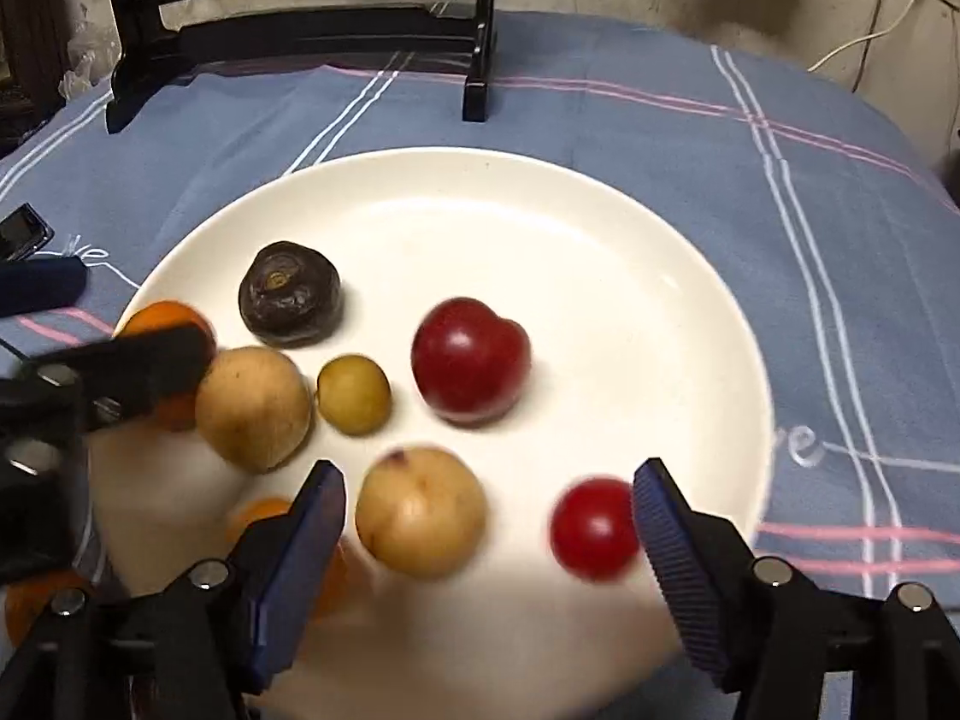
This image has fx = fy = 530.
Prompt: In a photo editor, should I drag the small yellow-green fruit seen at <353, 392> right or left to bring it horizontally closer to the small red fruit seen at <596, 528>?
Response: Right

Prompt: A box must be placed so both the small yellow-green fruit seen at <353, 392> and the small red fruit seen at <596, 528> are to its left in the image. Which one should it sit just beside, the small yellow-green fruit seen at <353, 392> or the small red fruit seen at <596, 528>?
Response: The small red fruit

